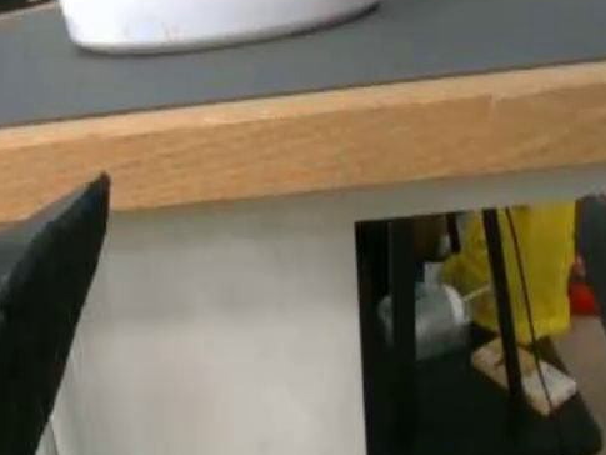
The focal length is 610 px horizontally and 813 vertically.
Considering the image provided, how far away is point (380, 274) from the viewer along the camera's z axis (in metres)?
1.152

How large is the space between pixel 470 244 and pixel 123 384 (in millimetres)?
896

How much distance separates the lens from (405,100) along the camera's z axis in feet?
0.688

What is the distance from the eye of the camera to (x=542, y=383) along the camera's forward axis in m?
1.178

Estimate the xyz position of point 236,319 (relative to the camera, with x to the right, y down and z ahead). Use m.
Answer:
(-0.111, 0.114, 1.017)

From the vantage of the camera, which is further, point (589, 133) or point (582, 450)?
point (582, 450)

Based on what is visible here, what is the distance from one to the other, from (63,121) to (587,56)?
20.1 cm

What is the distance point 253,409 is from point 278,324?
13.3 cm

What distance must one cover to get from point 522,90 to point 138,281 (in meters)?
0.873

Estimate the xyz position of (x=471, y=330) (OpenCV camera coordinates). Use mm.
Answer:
(391, 179, 1420)

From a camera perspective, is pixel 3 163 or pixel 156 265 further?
pixel 156 265

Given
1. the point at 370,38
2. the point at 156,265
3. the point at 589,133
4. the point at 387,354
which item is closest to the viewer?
the point at 589,133

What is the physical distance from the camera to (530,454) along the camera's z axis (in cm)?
114.0

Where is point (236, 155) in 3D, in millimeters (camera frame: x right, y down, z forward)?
(-23, -19, 213)

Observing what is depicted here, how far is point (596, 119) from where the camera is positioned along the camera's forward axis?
20.7 cm

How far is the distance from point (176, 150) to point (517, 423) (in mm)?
1128

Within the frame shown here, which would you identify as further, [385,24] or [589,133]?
[385,24]

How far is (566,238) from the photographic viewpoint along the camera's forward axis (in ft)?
4.631

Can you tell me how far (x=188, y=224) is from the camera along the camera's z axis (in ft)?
0.729

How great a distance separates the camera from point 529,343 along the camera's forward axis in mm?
1340

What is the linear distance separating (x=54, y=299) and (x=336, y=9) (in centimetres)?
25.1

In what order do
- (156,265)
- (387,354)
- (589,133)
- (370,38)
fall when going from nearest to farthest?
1. (589,133)
2. (370,38)
3. (156,265)
4. (387,354)

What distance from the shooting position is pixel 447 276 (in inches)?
59.29
